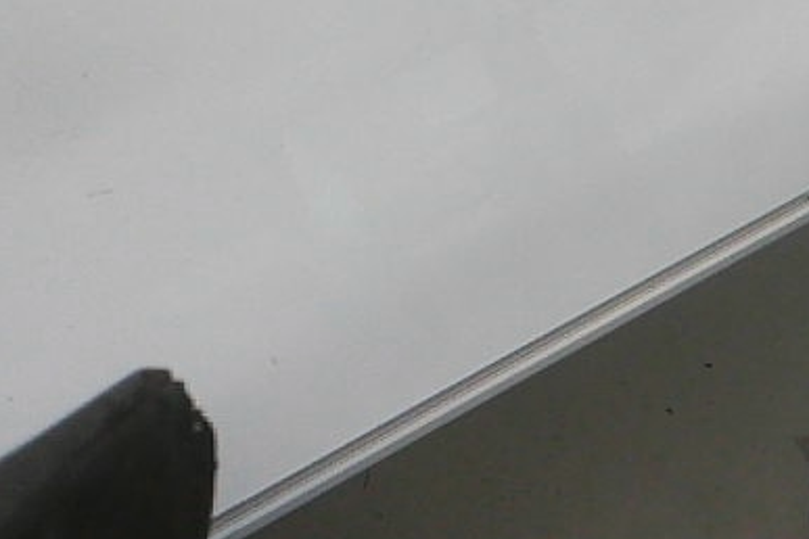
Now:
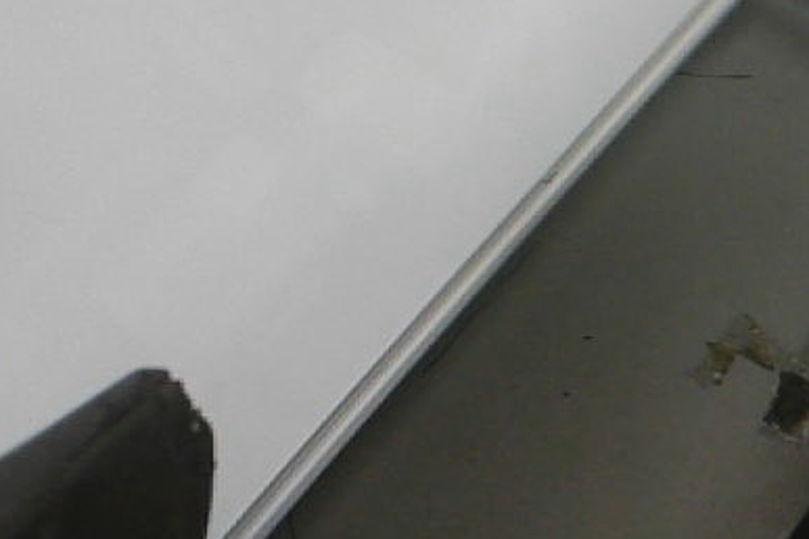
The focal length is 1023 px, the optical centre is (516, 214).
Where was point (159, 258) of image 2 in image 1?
[461, 137]
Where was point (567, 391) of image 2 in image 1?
[670, 410]
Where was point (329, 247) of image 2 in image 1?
[599, 185]
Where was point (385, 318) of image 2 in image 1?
[615, 272]
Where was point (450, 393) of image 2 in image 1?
[559, 369]
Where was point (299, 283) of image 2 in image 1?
[561, 208]
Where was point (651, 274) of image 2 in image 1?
[792, 330]
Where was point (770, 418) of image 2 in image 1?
out of view
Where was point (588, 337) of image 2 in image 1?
[709, 367]
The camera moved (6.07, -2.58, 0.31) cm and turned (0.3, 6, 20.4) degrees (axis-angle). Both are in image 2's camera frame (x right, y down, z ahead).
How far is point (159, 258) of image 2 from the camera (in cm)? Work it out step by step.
In image 1: (461, 137)
Lens distortion: small
With the camera's turn undone = (461, 137) rotated by (-0.3, -6, -20.4) degrees = (332, 185)
Disparity in x = 332 - 159 = 173 px
Pixels from centre = 332 - 516 = -184 px
Depth = (focal length * move right - pixels from centre * move ahead) / disparity = (1023 * 6.07 - (-184) * 0.31) / 173 = (6209.61 - (-57.04)) / 173 = 6266.65 / 173 = 36.2 cm
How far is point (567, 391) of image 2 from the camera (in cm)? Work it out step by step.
In image 1: (670, 410)
Lens distortion: small
With the camera's turn undone = (670, 410) rotated by (-0.3, -6, -20.4) degrees = (623, 366)
Disparity in x = 623 - 567 = 56 px
Pixels from centre = 623 - 516 = 107 px
Depth = (focal length * move right - pixels from centre * move ahead) / disparity = (1023 * 6.07 - 107 * 0.31) / 56 = (6209.61 - 33.17) / 56 = 6176.44 / 56 = 110.3 cm
